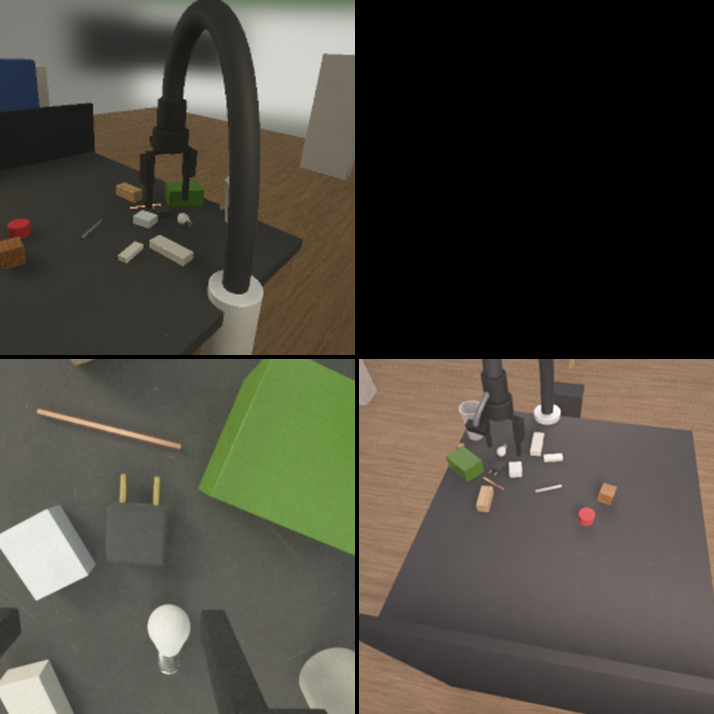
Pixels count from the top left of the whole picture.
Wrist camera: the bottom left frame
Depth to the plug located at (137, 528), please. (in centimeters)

14.9 cm

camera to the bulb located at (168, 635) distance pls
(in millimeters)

156 mm

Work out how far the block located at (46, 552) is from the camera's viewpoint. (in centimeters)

14.9 cm

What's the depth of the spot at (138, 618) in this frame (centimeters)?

18.2 cm

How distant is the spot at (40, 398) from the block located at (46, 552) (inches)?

3.4 in

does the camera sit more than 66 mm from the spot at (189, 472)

yes

